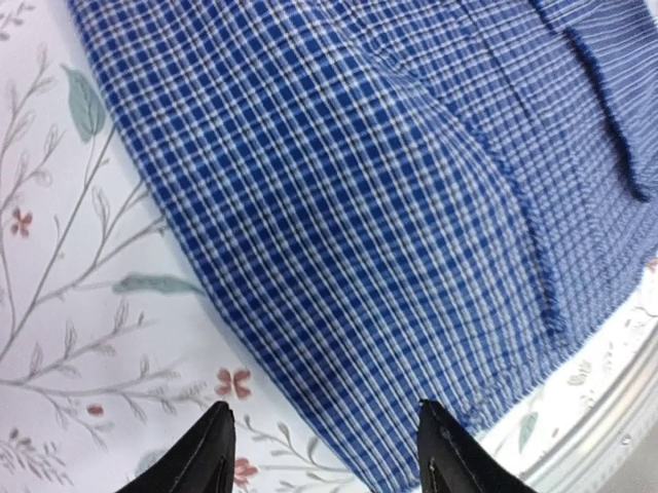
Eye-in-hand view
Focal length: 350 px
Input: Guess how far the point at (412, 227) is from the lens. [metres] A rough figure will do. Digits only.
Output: 0.12
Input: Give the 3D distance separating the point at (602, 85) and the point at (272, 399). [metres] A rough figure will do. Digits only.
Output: 0.22
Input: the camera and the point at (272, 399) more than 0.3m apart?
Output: Nope.
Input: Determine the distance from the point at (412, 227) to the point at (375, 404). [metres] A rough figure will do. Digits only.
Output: 0.07
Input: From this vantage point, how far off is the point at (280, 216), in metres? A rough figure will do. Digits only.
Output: 0.11
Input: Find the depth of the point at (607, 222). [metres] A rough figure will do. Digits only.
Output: 0.15
